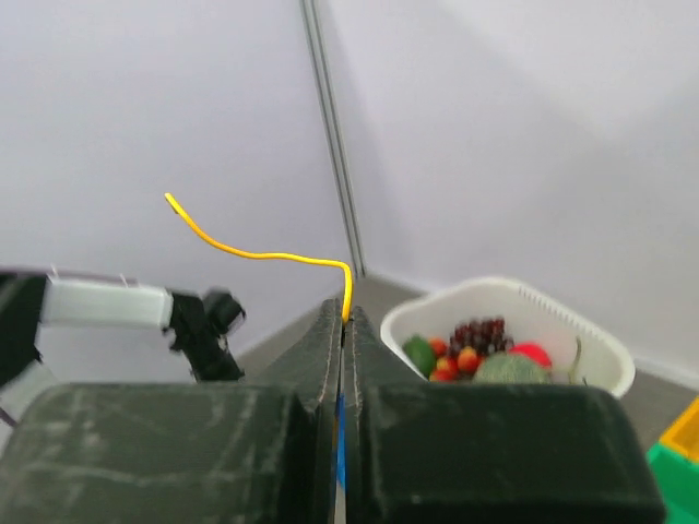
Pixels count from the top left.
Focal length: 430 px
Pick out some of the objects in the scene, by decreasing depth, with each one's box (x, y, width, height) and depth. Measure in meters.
purple grape bunch: [449, 317, 64, 40], 0.786 m
red fruit: [428, 337, 20, 21], 0.780 m
white plastic basket: [380, 277, 256, 121], 0.758 m
green avocado: [403, 335, 33, 43], 0.750 m
red fruit: [436, 357, 23, 22], 0.746 m
red fruit: [457, 347, 25, 27], 0.738 m
red fruit: [508, 342, 45, 26], 0.723 m

